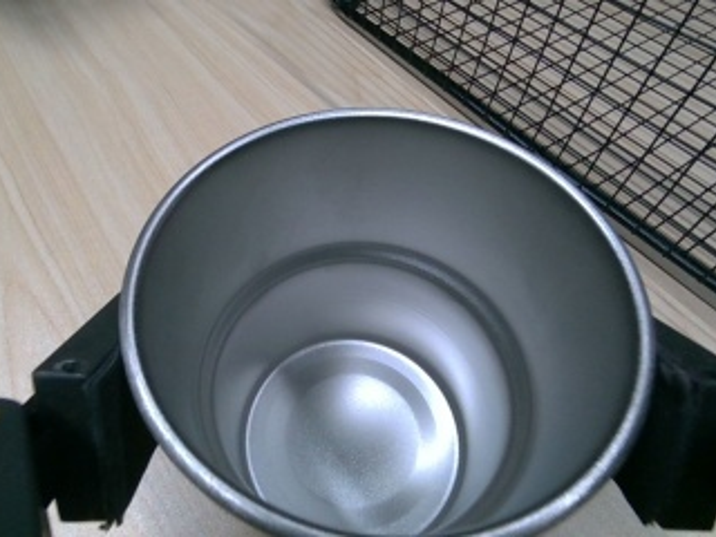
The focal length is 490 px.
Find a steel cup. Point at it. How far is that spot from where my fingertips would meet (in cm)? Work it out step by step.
Where the fingertips would meet: pixel (353, 296), depth: about 11.2 cm
Steel cup: pixel (383, 325), depth: about 12.0 cm
Ahead = object depth - fingertip depth = 12.0 - 11.2 = 0.8 cm
Right of the fingertips: about 0.8 cm
Down from the fingertips: about 0.8 cm
Distance = sqrt(ahead^2 + right^2 + down^2) = sqrt(0.8^2 + 0.8^2 + 0.8^2) = 1.4 cm
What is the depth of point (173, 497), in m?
0.134
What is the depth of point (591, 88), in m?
0.237
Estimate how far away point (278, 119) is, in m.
0.228
